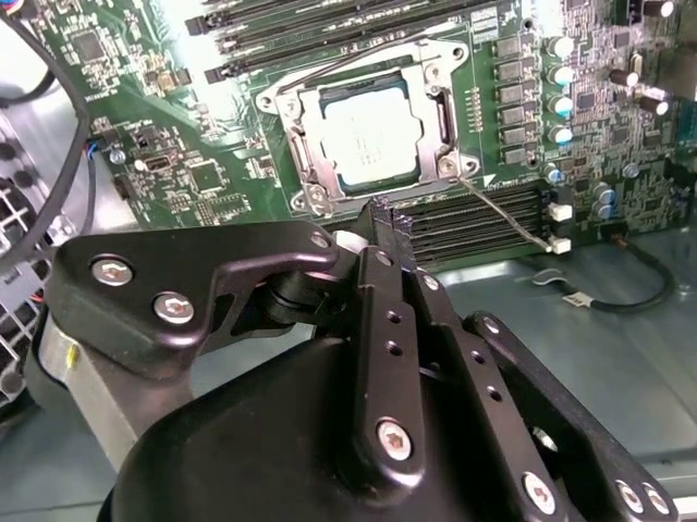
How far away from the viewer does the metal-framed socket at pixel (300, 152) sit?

~22.0 centimetres

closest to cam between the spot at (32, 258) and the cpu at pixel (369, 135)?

the cpu at pixel (369, 135)

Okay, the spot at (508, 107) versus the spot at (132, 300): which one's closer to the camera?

the spot at (132, 300)

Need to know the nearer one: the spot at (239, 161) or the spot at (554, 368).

the spot at (554, 368)

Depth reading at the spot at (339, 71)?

~20.1 centimetres

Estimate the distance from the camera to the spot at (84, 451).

~20.3 centimetres

